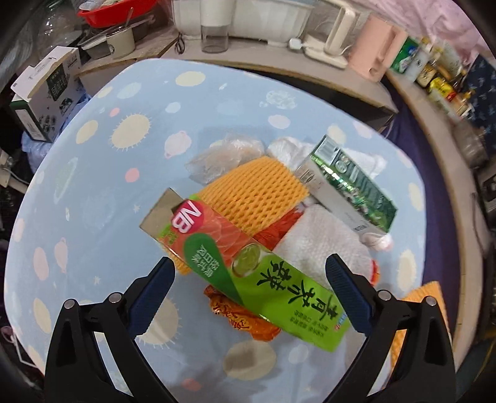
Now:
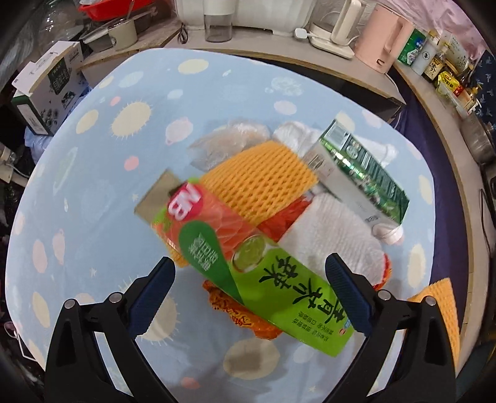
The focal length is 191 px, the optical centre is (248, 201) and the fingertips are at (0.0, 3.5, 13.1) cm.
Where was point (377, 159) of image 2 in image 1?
[366, 171]
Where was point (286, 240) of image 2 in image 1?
[279, 249]
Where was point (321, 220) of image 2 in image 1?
[312, 230]
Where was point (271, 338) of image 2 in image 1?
[268, 340]
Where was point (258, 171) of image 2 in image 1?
[253, 186]
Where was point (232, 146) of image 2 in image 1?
[229, 162]
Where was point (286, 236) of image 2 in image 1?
[279, 246]
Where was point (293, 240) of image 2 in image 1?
[286, 249]
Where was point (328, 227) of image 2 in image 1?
[318, 236]
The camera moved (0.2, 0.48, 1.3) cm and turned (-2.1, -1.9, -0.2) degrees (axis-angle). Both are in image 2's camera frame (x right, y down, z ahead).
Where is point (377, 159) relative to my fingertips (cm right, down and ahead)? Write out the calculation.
Match in image 1: (366, 171)
Lens distortion: too large to triangulate
Depth ≈ 18.7 cm
Right of the camera ≈ 15.4 cm
Down from the camera ≈ -5.0 cm
Offset = (right, down, depth) - fingertips = (15.4, -5.0, 18.7) - (0.0, 3.5, 13.1) = (15.4, -8.5, 5.6) cm
If I closed now, would that point be between the fingertips? no
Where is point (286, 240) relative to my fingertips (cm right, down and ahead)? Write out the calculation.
Match in image 1: (279, 249)
Lens distortion: small
With the camera's turn undone = (279, 249) rotated by (2.1, 1.9, 0.2) degrees = (285, 242)
Parallax in y = 242 - 240 = 2 px, too small to triangulate
Depth ≈ 13.8 cm
Right of the camera = (x - centre x) * depth / focal length = (286 - 248) * 13.8 / 191 = 2.7 cm
Down from the camera = (y - centre y) * depth / focal length = (240 - 201) * 13.8 / 191 = 2.8 cm
Offset = (right, down, depth) - fingertips = (2.7, 2.8, 13.8) - (0.0, 3.5, 13.1) = (2.7, -0.7, 0.7) cm
If I closed now, would that point be between the fingertips? maybe
